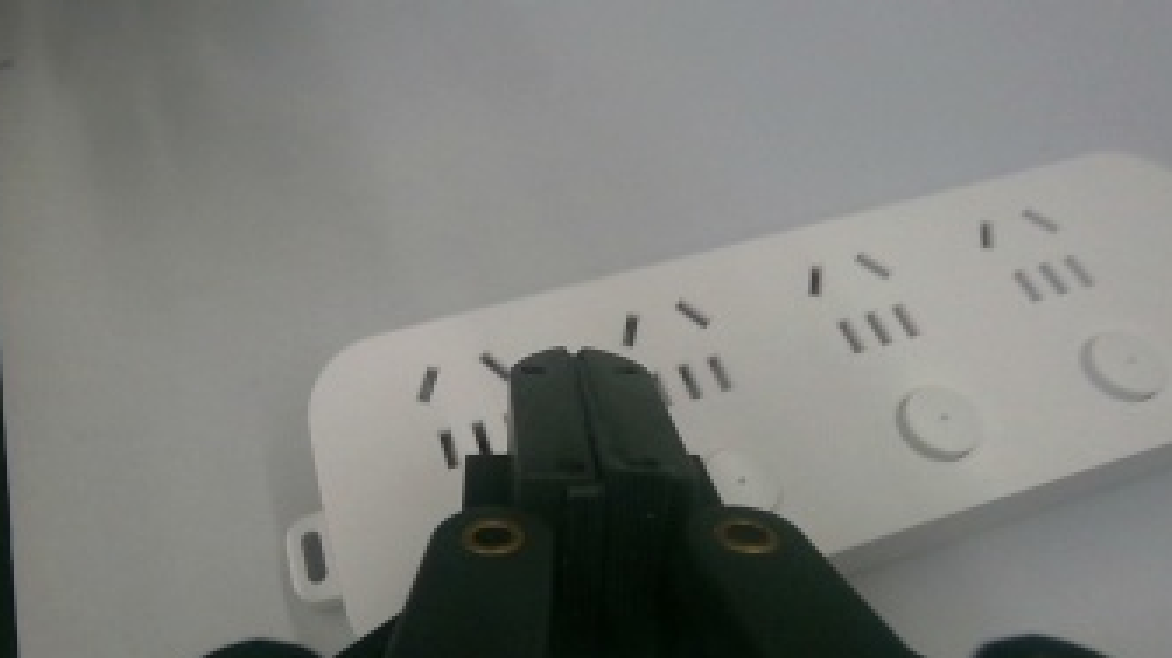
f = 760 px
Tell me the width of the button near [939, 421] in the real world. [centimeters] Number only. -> 1.5
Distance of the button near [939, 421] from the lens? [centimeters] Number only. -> 14.4
